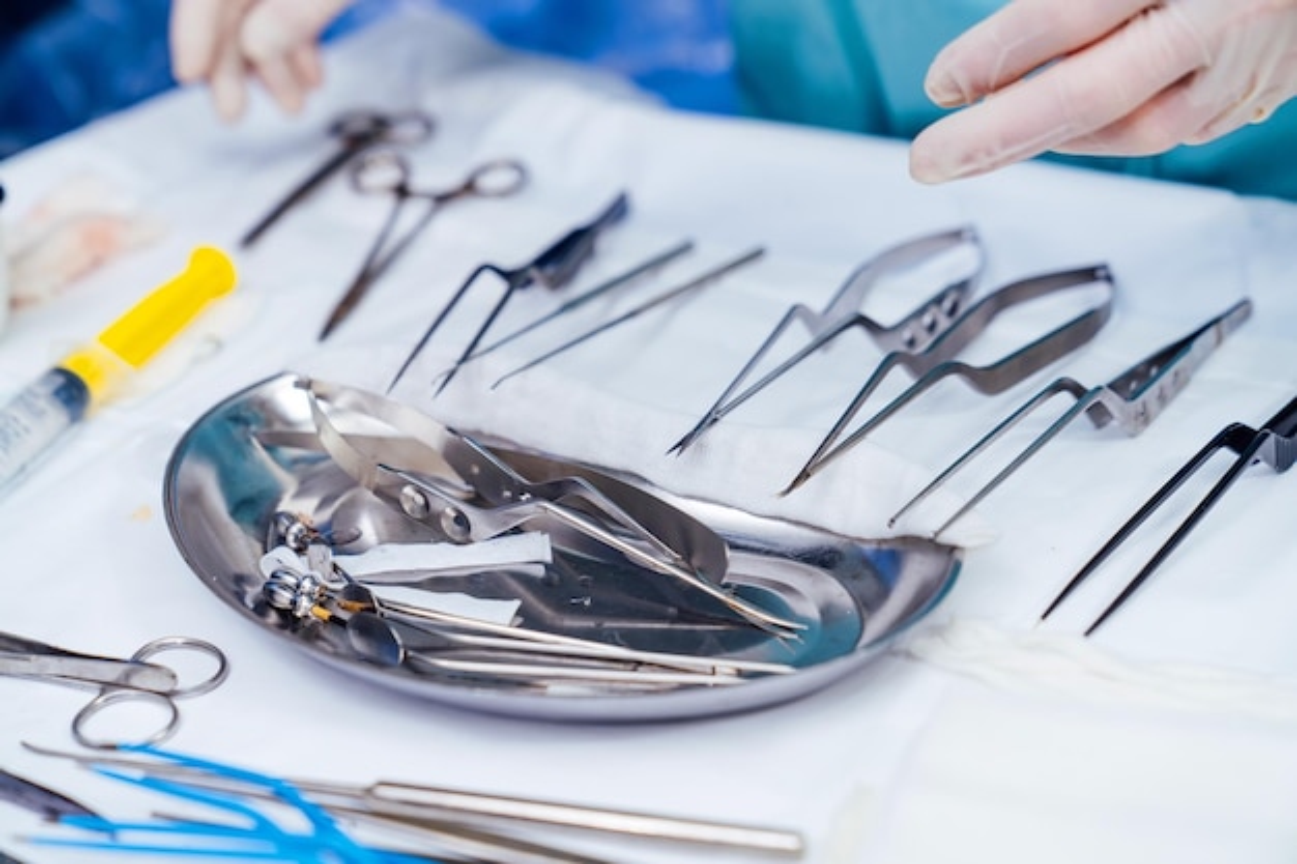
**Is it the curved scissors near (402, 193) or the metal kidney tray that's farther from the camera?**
The curved scissors.

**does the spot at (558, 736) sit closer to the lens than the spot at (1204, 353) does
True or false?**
True.

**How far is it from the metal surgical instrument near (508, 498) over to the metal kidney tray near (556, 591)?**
4.2 cm.

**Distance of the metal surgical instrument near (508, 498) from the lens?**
65.8 cm.

